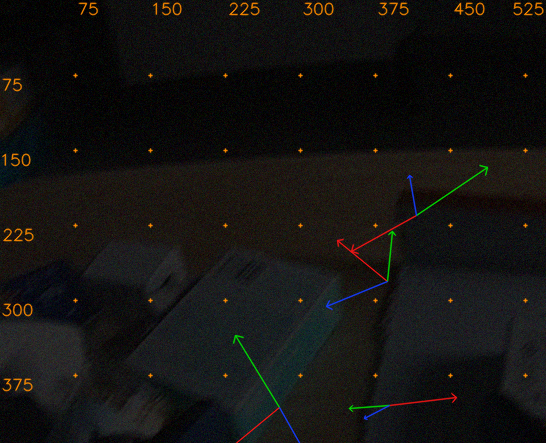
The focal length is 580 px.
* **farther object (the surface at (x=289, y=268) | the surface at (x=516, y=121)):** The surface at (x=516, y=121).
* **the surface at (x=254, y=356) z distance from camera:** 246 mm.
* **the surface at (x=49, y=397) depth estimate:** 238 mm.
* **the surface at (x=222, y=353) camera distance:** 250 mm.
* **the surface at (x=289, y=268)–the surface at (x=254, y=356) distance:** 59 mm.
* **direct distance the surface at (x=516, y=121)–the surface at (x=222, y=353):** 1103 mm.
